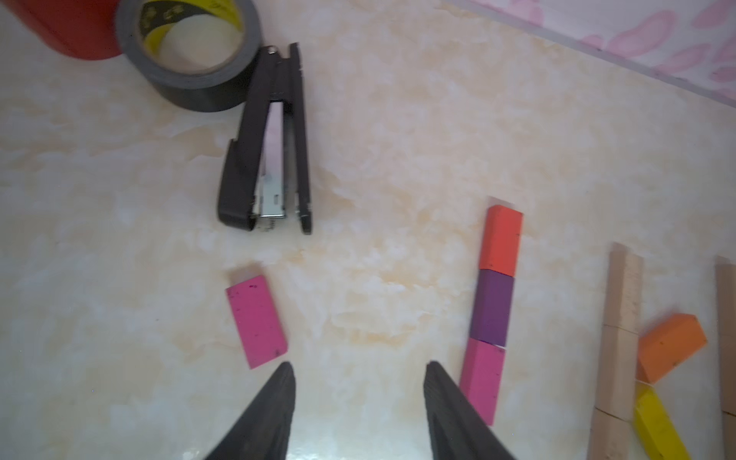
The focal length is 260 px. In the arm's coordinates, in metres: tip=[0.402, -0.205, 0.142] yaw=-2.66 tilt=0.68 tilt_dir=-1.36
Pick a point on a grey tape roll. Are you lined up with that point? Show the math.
Grey tape roll: at (191, 52)
Where the gripper would land if it went straight down: (327, 320)
Gap right in the picture ≈ -0.128 m
Gap up in the picture ≈ 0.223 m
Picture right, in the arm's axes = (cos(yaw), sin(yaw)) = (cos(-2.66), sin(-2.66)) = (-0.886, -0.463)
Picture up, in the arm's axes = (-sin(yaw), cos(yaw)) = (0.463, -0.886)
Move = gap right × picture right + gap up × picture up = -0.128 × (-0.886, -0.463) + 0.223 × (0.463, -0.886) = (0.217, -0.138) m
Target = tip + move = (0.402, -0.205) + (0.217, -0.138) = (0.619, -0.343) m
Distance to move = √(0.217² + (-0.138)²) = 0.257 m
Lined up (within 0.02 m)? 0.257 ≥ 0.02, so no
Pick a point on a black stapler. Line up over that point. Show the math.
Black stapler: at (271, 143)
Where the gripper would land if it went straight down: (327, 320)
Gap right in the picture ≈ -0.051 m
Gap up in the picture ≈ 0.135 m
Picture right, in the arm's axes = (cos(yaw), sin(yaw)) = (cos(-2.66), sin(-2.66)) = (-0.886, -0.463)
Picture up, in the arm's axes = (-sin(yaw), cos(yaw)) = (0.463, -0.886)
Move = gap right × picture right + gap up × picture up = -0.051 × (-0.886, -0.463) + 0.135 × (0.463, -0.886) = (0.108, -0.096) m
Target = tip + move = (0.402, -0.205) + (0.108, -0.096) = (0.510, -0.301) m
Distance to move = √(0.108² + (-0.096)²) = 0.144 m
Already lined up (within 0.02 m)? 0.144 ≥ 0.02, so no
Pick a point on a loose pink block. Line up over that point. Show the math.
Loose pink block: at (256, 321)
Where the gripper would land if it went straight down: (327, 320)
Gap right in the picture ≈ -0.056 m
Gap up in the picture ≈ 0.003 m
Picture right, in the arm's axes = (cos(yaw), sin(yaw)) = (cos(-2.66), sin(-2.66)) = (-0.886, -0.463)
Picture up, in the arm's axes = (-sin(yaw), cos(yaw)) = (0.463, -0.886)
Move = gap right × picture right + gap up × picture up = -0.056 × (-0.886, -0.463) + 0.003 × (0.463, -0.886) = (0.051, 0.023) m
Target = tip + move = (0.402, -0.205) + (0.051, 0.023) = (0.453, -0.182) m
Distance to move = √(0.051² + 0.023²) = 0.056 m
Already lined up (within 0.02 m)? 0.056 ≥ 0.02, so no
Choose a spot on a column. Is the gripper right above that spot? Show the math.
Column: at (494, 307)
Where the gripper would land if it went straight down: (327, 320)
Gap right in the picture ≈ 0.149 m
Gap up in the picture ≈ 0.009 m
Picture right, in the arm's axes = (cos(yaw), sin(yaw)) = (cos(-2.66), sin(-2.66)) = (-0.886, -0.463)
Picture up, in the arm's axes = (-sin(yaw), cos(yaw)) = (0.463, -0.886)
Move = gap right × picture right + gap up × picture up = 0.149 × (-0.886, -0.463) + 0.009 × (0.463, -0.886) = (-0.128, -0.077) m
Target = tip + move = (0.402, -0.205) + (-0.128, -0.077) = (0.274, -0.282) m
Distance to move = √((-0.128)² + (-0.077)²) = 0.149 m
Lined up (within 0.02 m)? 0.149 ≥ 0.02, so no
